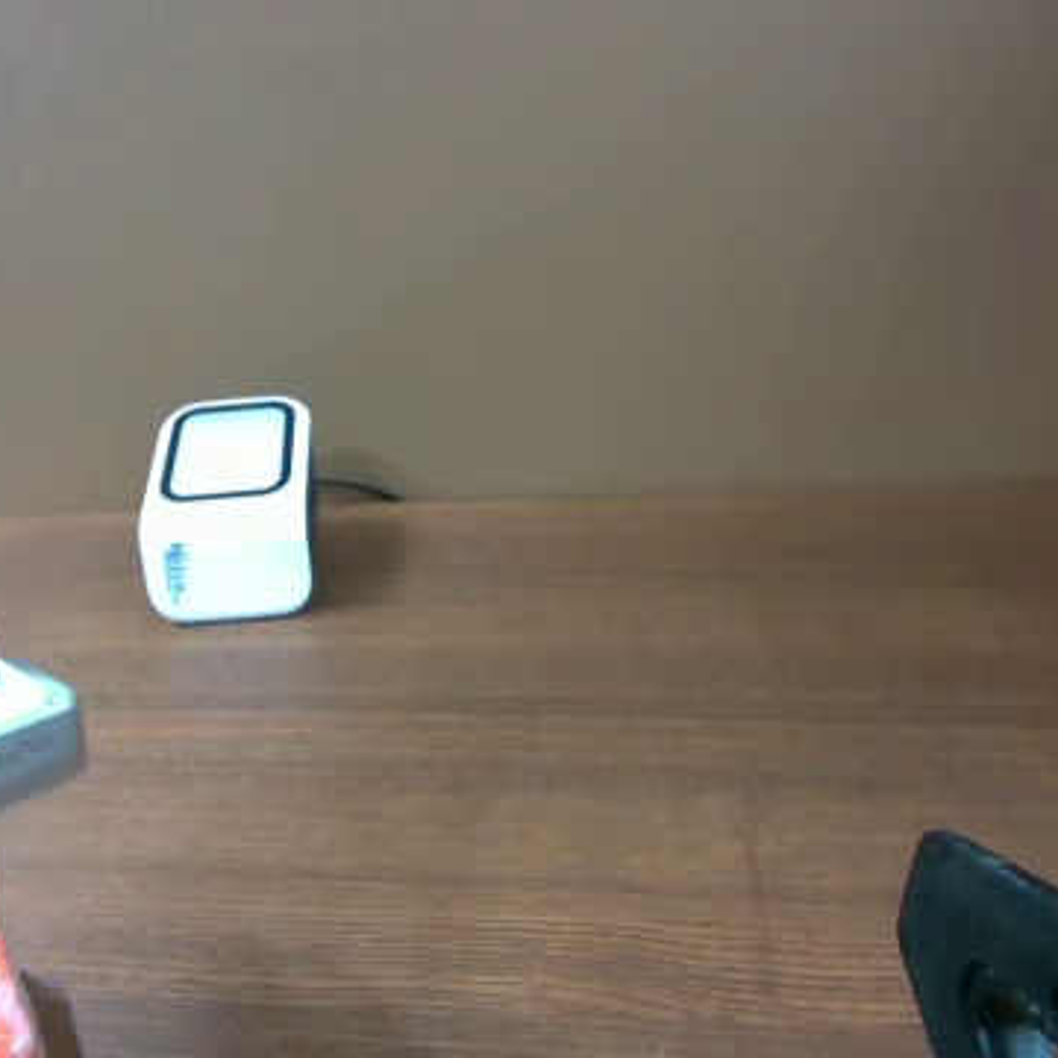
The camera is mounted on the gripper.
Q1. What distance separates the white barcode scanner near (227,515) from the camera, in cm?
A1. about 50.2 cm

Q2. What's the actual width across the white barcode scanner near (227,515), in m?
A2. about 0.092 m

